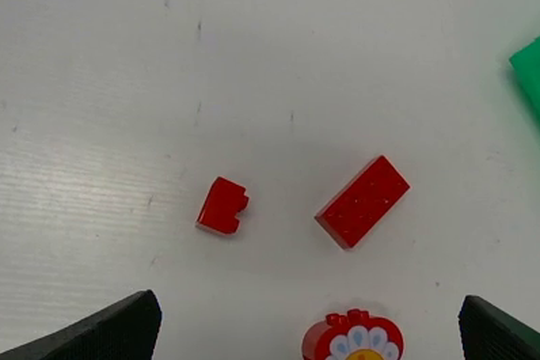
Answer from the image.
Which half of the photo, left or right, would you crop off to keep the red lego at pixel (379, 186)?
left
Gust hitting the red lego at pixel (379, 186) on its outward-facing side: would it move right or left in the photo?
left
